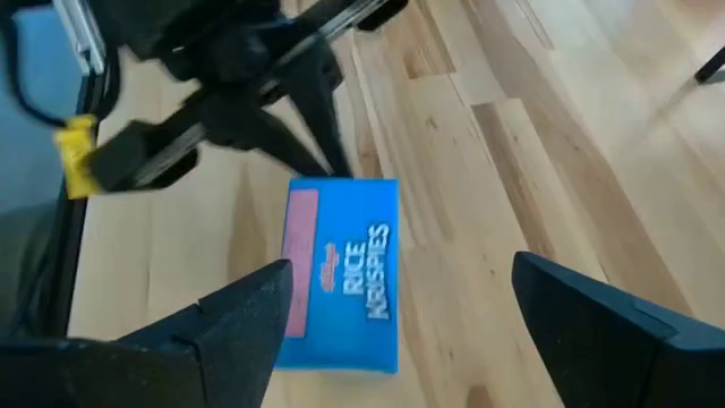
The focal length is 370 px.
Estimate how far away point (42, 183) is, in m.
0.29
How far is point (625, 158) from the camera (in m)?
0.29
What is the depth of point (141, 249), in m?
0.26
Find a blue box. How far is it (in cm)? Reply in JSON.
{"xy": [341, 222], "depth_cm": 14.9}
